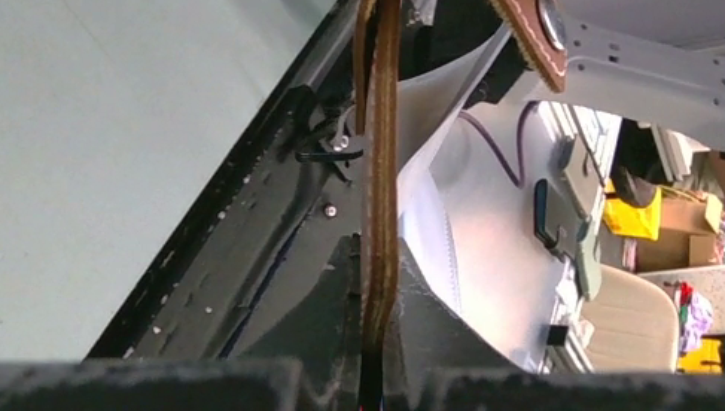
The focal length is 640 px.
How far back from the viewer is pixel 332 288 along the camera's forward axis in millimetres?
109

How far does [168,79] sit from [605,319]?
1.310 m

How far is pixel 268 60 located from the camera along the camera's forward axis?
1.542ft

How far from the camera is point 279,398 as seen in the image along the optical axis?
36mm

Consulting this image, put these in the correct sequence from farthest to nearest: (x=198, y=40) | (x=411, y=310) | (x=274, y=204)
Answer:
(x=274, y=204), (x=198, y=40), (x=411, y=310)

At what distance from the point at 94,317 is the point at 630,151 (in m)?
1.414

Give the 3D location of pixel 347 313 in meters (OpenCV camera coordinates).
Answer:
(-0.002, 0.016, 0.097)

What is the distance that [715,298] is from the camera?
3.739 m

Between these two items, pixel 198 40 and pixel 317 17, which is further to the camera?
pixel 317 17

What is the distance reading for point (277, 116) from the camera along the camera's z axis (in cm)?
47.1

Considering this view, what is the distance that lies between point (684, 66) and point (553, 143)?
1.416 feet

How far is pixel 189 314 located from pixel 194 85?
146mm

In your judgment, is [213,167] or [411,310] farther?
[213,167]

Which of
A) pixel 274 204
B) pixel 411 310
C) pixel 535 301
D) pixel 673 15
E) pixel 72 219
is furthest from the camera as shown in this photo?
pixel 535 301

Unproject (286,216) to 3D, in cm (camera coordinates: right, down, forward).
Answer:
(-5.5, 0.7, 47.2)

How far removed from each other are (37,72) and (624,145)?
4.692ft

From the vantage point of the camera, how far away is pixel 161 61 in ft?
1.302

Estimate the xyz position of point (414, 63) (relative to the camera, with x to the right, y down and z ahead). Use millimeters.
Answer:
(41, -112, 497)

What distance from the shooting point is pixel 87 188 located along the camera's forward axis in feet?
1.175

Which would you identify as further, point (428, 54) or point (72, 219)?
point (428, 54)

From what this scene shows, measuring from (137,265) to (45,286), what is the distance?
0.054 metres

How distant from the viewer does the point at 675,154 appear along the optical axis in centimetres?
138.3

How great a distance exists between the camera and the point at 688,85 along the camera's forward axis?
443 millimetres
